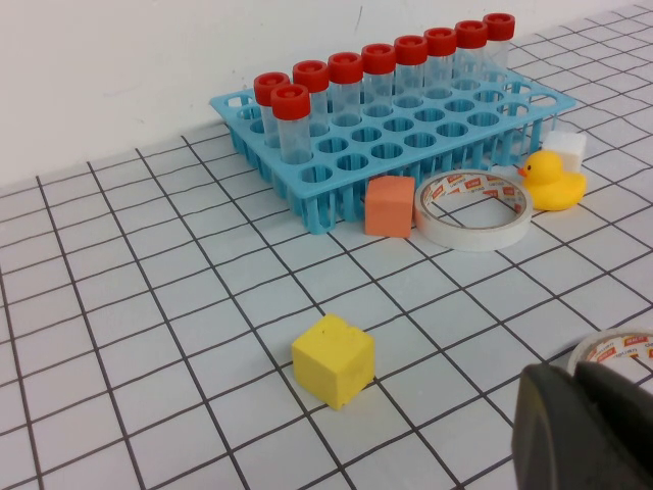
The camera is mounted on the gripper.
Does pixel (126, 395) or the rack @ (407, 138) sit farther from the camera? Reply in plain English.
The rack @ (407, 138) is further.
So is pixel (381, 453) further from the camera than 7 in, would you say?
Yes.
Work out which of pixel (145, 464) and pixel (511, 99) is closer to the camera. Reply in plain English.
Pixel (145, 464) is the nearer one.
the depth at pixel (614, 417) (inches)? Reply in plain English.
Somewhere near 3.7 in.
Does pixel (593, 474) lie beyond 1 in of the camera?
Yes.
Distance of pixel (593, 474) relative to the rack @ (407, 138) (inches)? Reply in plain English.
About 18.4 in, straight-line.
